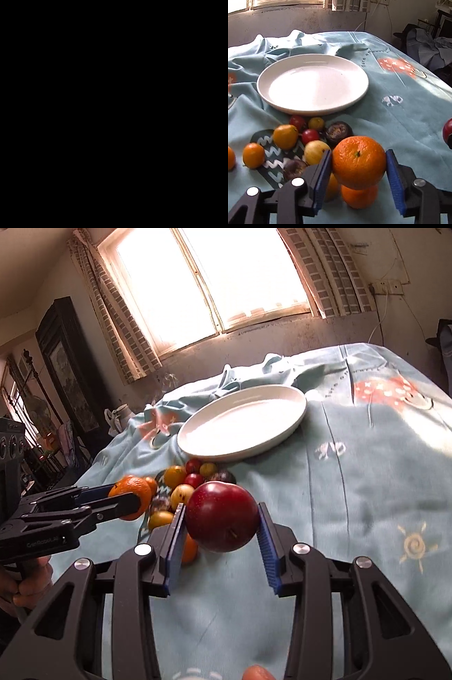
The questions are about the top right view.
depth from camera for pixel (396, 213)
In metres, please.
Around 0.165m.

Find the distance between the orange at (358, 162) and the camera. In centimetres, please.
I'd say 10.5cm.

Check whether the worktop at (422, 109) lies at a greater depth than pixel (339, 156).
Yes.

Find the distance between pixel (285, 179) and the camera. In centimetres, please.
Depth: 18.5cm.

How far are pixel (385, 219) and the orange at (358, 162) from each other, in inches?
About 4.9in, straight-line.

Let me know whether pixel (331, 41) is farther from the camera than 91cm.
No.

